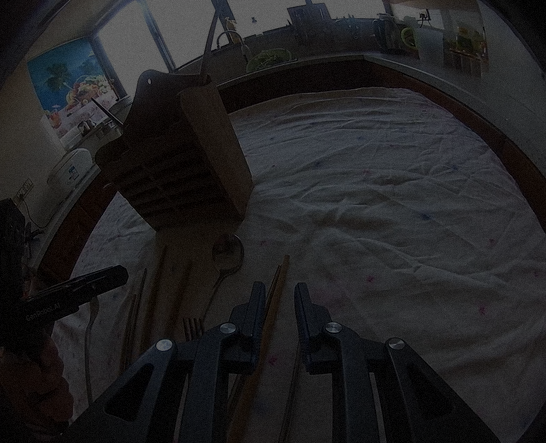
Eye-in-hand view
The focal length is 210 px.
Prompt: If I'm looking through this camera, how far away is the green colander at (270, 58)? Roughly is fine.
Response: ~971mm

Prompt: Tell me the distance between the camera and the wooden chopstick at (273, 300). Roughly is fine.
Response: ~149mm

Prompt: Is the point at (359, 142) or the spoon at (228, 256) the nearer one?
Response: the spoon at (228, 256)

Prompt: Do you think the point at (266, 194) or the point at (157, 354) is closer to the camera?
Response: the point at (157, 354)

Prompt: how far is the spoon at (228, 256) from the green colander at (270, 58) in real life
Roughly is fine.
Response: ~1371mm

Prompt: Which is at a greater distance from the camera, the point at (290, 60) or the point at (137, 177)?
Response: the point at (290, 60)

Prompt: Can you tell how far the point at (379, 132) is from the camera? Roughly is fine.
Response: ~250mm

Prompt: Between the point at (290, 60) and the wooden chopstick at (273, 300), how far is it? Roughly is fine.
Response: ~1321mm

